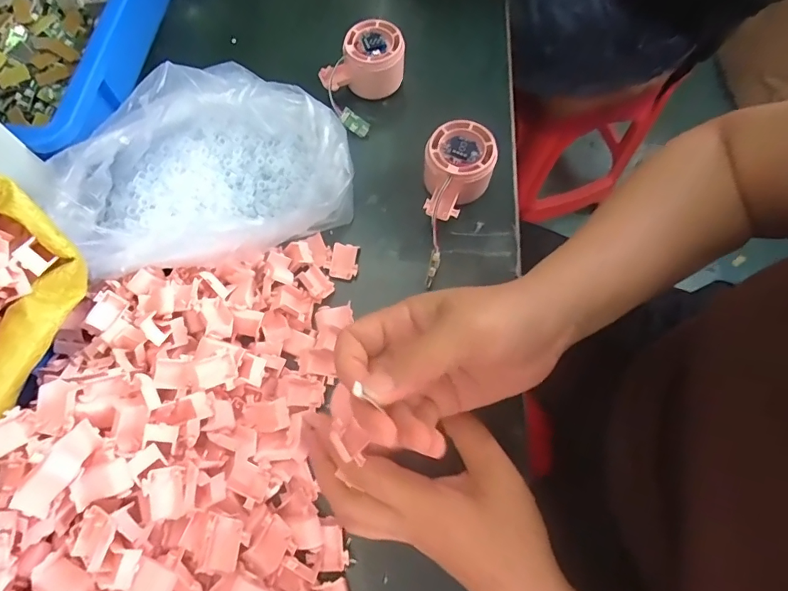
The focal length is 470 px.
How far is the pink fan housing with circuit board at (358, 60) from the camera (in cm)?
47.1
